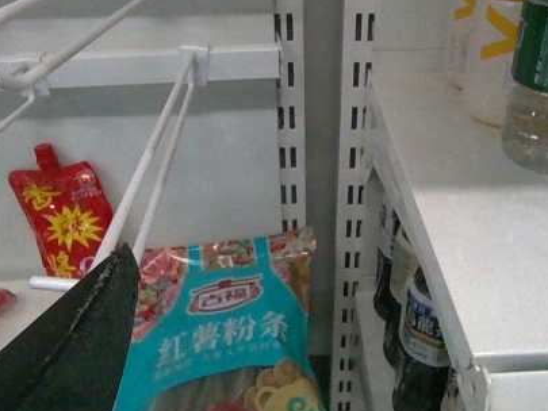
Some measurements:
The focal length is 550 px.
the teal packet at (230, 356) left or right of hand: Left.
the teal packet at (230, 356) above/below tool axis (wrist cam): 32.4 cm down.
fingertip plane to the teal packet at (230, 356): 24.1 cm.
